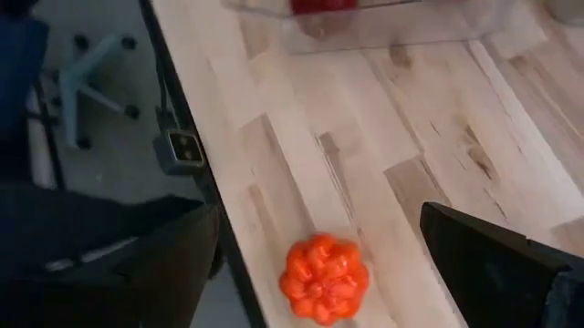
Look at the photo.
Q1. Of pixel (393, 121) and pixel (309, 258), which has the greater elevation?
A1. pixel (309, 258)

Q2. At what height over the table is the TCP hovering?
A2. 199 millimeters

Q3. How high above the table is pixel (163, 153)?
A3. 52 millimeters

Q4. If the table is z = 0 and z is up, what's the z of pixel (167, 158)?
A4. 52 millimeters

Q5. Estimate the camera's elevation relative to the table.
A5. 306 millimeters

